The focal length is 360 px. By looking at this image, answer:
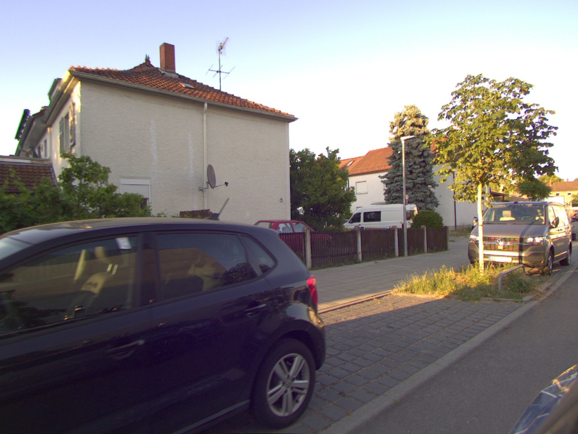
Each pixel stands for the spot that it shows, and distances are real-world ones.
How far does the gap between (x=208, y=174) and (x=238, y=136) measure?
258cm

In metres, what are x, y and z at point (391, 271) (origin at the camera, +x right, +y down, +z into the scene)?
(2.76, 1.42, 9.92)

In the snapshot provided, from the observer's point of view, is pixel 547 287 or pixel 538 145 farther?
pixel 538 145

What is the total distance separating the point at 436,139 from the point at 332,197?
892 cm

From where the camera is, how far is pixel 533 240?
965cm

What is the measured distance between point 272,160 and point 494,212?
8321mm

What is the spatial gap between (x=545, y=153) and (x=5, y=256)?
32.7 ft

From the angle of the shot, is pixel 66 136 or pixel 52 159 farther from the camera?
pixel 52 159

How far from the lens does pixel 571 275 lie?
9.65 metres

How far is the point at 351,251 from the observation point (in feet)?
39.3

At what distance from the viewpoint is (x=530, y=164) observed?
736cm

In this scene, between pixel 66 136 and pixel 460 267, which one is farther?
pixel 66 136

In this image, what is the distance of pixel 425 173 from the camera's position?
28.5m

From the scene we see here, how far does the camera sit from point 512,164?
758cm

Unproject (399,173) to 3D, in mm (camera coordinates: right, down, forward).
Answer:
(8996, -3464, 30046)

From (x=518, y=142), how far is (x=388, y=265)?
5.06m

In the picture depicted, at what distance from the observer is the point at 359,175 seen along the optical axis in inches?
1522

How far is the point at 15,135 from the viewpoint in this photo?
1722 cm

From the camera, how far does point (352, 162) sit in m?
42.7

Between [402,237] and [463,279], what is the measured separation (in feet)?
21.2

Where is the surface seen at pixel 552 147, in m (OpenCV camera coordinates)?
(5.10, -1.29, 7.32)

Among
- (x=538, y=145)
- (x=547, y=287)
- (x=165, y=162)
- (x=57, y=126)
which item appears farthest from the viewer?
(x=57, y=126)

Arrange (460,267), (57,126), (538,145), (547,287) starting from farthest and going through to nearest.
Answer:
(57,126) → (460,267) → (538,145) → (547,287)
